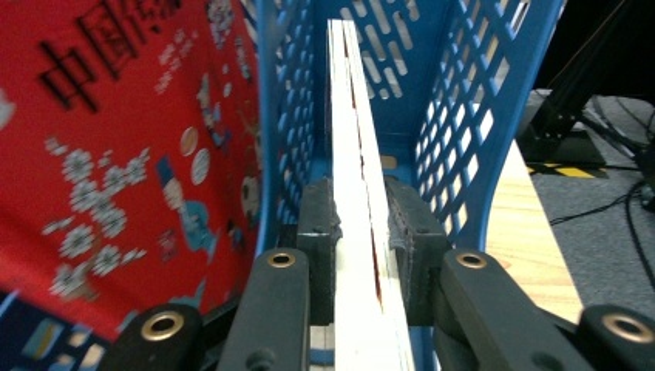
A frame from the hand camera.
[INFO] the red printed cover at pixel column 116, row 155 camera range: 8.9 cm
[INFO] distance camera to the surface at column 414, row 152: 25.9 cm
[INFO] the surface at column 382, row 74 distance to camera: 23.8 cm
